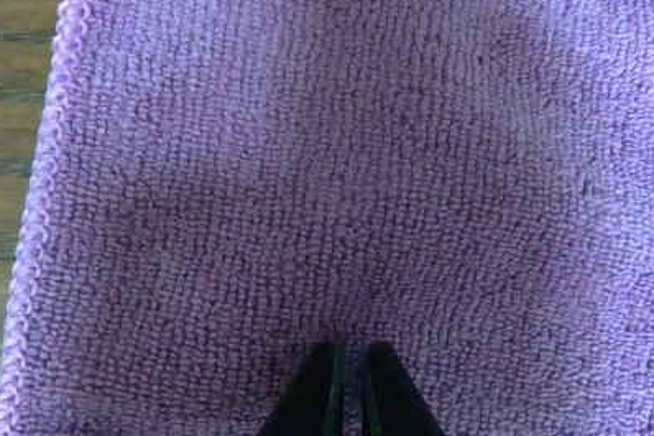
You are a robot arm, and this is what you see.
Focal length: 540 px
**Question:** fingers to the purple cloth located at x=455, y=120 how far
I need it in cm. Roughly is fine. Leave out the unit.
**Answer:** 5

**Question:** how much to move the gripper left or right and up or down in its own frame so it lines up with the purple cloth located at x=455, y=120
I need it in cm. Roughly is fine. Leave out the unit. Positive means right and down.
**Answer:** 2, -4

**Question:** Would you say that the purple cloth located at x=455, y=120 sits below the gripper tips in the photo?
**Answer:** no

